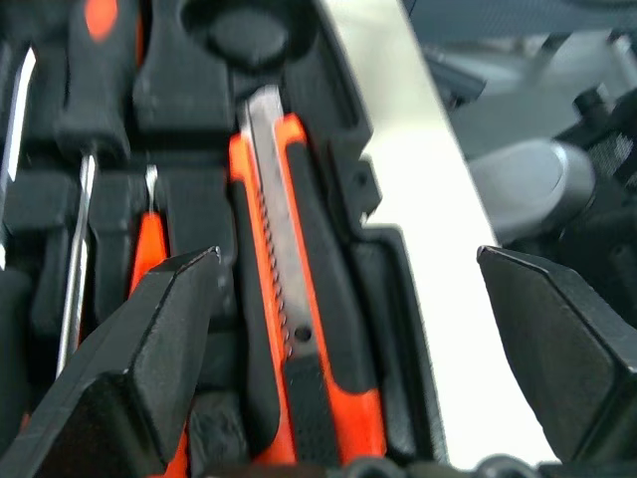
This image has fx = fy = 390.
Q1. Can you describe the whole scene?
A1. An open black tool case with fitted slots lies on a pale tabletop, holding tools in black and orange. Two dark gripper fingers reach in from the lower corners. Beyond the table edge, the background is blurry, with grey and black shapes.

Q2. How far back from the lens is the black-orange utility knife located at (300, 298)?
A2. Approximately 12.1cm

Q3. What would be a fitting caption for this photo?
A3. A gripper reaches over a black case of hand tools on a pale table.

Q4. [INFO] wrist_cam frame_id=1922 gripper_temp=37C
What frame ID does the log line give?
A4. 1922

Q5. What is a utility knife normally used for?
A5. It is used for cutting materials such as cardboard, paper, tape or plastic.

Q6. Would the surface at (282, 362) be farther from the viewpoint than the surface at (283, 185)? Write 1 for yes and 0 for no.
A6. 0

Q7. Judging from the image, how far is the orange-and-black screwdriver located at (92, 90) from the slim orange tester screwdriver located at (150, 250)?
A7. Approximately 6.6cm

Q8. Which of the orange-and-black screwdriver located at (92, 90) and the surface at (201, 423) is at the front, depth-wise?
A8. The surface at (201, 423)

